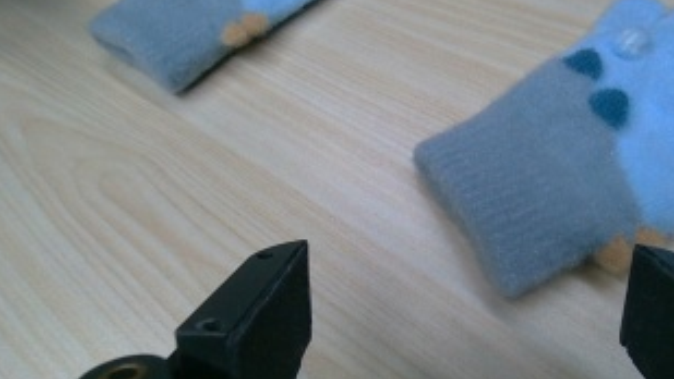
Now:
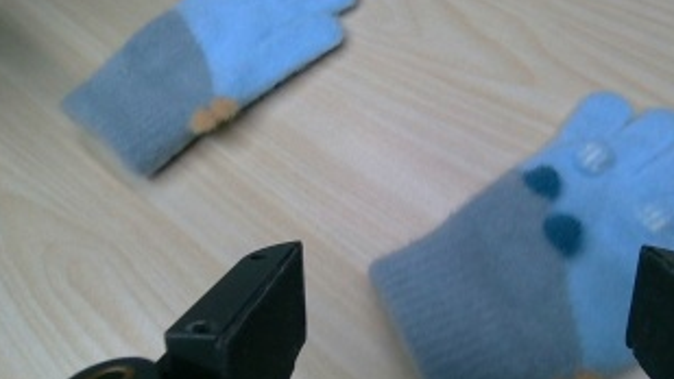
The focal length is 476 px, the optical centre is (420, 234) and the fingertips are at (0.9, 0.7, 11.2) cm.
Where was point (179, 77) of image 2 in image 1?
out of view
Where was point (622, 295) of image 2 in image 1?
out of view
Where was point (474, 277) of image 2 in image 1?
[524, 149]
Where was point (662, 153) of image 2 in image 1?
out of view
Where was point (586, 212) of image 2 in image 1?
[630, 88]
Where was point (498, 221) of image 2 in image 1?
[542, 101]
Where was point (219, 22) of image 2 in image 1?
out of view
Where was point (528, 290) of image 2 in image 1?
[580, 158]
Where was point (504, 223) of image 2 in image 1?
[549, 102]
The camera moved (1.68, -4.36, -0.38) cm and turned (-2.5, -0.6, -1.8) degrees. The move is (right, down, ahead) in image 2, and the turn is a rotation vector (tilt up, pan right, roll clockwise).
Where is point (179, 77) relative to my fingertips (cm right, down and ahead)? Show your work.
Match in image 1: out of view, so can't triangulate
Estimated depth ≈ 19.3 cm
Right of the camera = (x − centre x) × depth / focal length = (179 − 420) × 19.3 / 476 = -9.8 cm
Down from the camera = (y − centre y) × depth / focal length = (77 − 234) × 19.3 / 476 = -6.4 cm
Offset = (right, down, depth) − fingertips = (-9.8, -6.4, 19.3) − (0.9, 0.7, 11.2) = (-10.7, -7.1, 8.1) cm
Between the fingers? no
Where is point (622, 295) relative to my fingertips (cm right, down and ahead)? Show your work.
Match in image 1: out of view, so can't triangulate
Estimated depth ≈ 14.0 cm
Right of the camera = (x − centre x) × depth / focal length = (622 − 420) × 14.0 / 476 = 5.9 cm
Down from the camera = (y − centre y) × depth / focal length = (295 − 234) × 14.0 / 476 = 1.8 cm
Offset = (right, down, depth) − fingertips = (5.9, 1.8, 14.0) − (0.9, 0.7, 11.2) = (5.0, 1.1, 2.8) cm
Between the fingers? no
